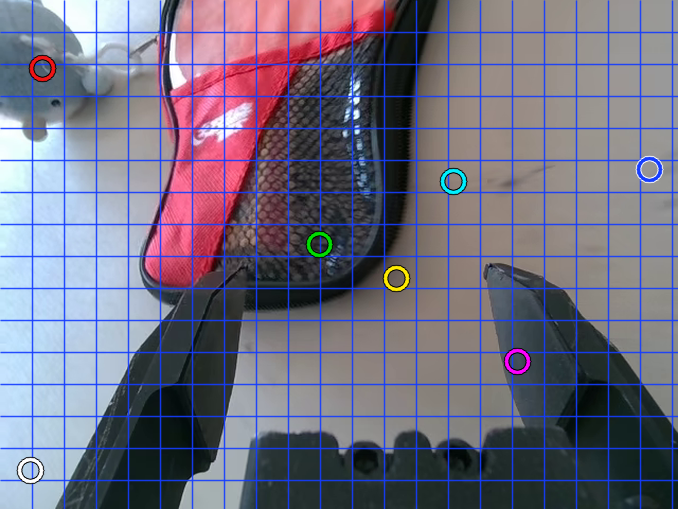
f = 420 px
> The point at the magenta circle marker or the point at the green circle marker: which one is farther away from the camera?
The point at the green circle marker.
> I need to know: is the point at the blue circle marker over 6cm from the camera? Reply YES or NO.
YES.
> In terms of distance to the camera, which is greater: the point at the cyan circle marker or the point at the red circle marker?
The point at the red circle marker.
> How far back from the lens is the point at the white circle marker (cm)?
Approximately 20.2cm.
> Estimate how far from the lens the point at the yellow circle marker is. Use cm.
Approximately 15.6cm.
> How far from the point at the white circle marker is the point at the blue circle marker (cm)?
Approximately 29.3cm.
